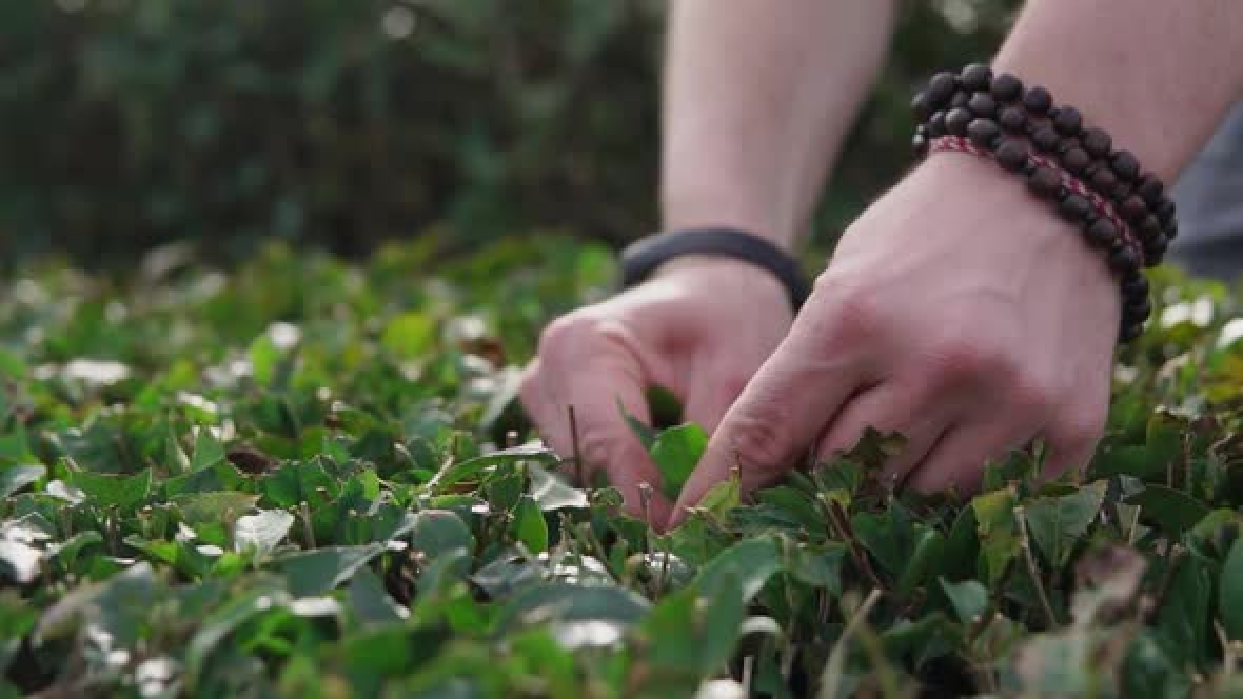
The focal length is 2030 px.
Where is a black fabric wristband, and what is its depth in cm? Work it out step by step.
Location: (713, 245)
Opposite edges: (626, 247), (797, 264)
Size in the image = √((797 - 626)² + (264 - 247)²) = 172 px
Physical size ≈ 6.2 cm
Depth = focal length · physical size / size in the image = 2030 · 6.2 / 172 = 73.2 cm
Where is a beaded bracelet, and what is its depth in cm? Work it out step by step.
Location: (1056, 169)
Opposite edges: (936, 74), (1161, 255)
Size in the image = √((1161 - 936)² + (255 - 74)²) = 289 px
Physical size ≈ 8.2 cm
Depth = focal length · physical size / size in the image = 2030 · 8.2 / 289 = 57.6 cm
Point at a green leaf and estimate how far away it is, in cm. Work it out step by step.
Location: (491, 462)
Opposite edges: (428, 483), (553, 451)
Size in the image = √((553 - 428)² + (483 - 451)²) = 129 px
Physical size ≈ 3.6 cm
Depth = focal length · physical size / size in the image = 2030 · 3.6 / 129 = 56.7 cm
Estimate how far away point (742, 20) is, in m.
0.802
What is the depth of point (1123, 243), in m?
0.576
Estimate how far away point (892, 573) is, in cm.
53.4
